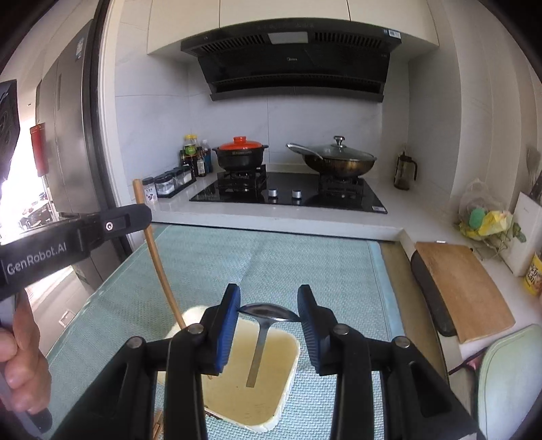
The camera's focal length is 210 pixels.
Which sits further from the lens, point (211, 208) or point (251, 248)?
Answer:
I think point (211, 208).
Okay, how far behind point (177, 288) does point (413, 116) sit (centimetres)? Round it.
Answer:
28 centimeters.
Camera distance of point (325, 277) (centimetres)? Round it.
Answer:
It's roughly 49 centimeters from the lens.
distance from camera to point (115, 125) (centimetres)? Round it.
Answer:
I'd estimate 55 centimeters.
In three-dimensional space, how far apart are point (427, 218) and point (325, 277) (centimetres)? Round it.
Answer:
Estimated: 49 centimeters.
